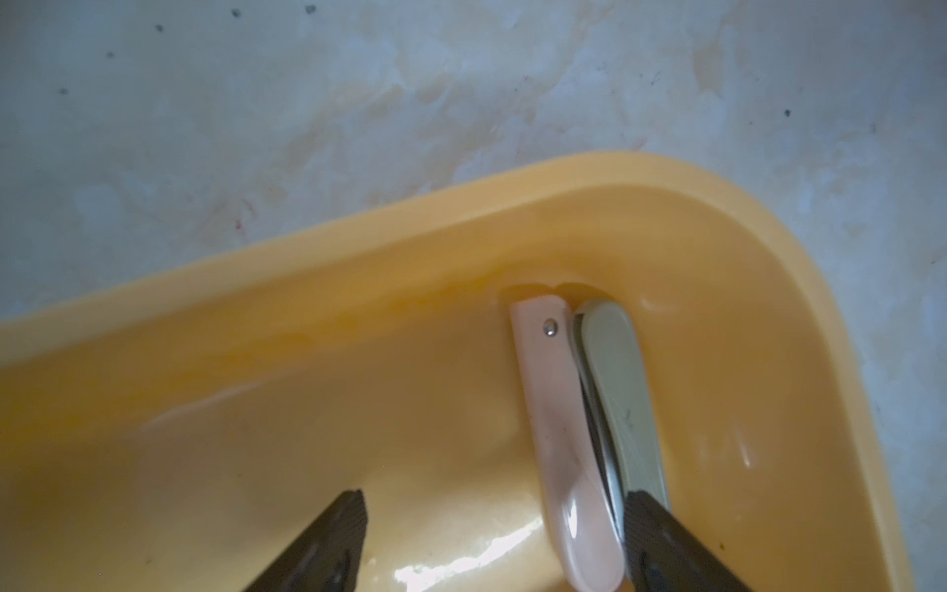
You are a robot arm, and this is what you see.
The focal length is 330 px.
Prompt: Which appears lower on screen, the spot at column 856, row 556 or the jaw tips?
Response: The spot at column 856, row 556

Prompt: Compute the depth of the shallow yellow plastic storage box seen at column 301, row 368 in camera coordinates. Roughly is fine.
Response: 10 cm

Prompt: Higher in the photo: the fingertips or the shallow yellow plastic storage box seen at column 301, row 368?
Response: The shallow yellow plastic storage box seen at column 301, row 368

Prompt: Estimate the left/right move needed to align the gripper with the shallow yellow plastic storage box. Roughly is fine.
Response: Left 5 cm

